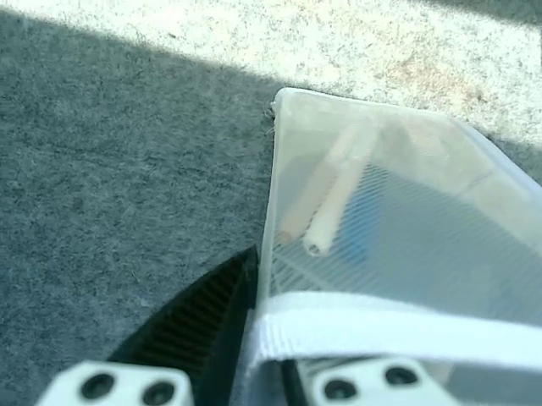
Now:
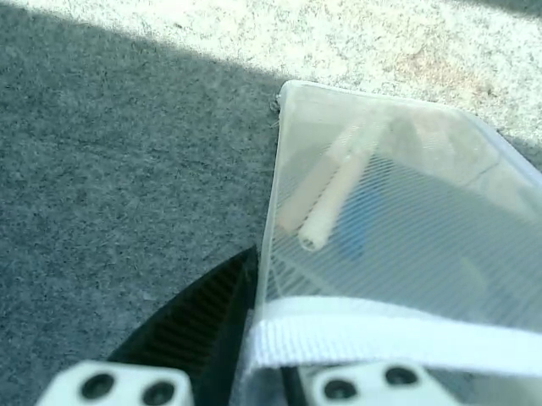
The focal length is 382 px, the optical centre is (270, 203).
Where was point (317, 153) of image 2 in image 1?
[310, 160]
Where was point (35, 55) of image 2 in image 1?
[31, 66]
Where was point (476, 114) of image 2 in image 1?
[467, 120]
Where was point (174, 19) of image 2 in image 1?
[167, 29]
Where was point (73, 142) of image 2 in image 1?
[69, 151]
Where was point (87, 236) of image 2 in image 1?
[85, 243]
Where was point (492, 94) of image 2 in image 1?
[482, 99]
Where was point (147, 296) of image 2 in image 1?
[145, 303]
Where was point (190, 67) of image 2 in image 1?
[184, 76]
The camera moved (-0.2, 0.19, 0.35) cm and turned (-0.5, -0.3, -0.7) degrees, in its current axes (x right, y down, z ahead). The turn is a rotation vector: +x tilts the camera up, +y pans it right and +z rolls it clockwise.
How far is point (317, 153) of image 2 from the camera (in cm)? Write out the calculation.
Same point in image 1: (310, 160)
Lens distortion: small
With the camera's turn undone = (310, 160) rotated by (0.5, 0.3, 0.7) degrees = (313, 157)
Disparity in x = 313 - 317 = -4 px, too small to triangulate
Depth by eye ≈ 23.1 cm
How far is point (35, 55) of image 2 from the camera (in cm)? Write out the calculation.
Same point in image 1: (31, 66)
Lens distortion: small
With the camera's turn undone = (31, 66) rotated by (0.5, 0.3, 0.7) degrees = (35, 60)
Disparity in y = 60 - 55 = 5 px, too small to triangulate
Depth by eye ≈ 26.1 cm
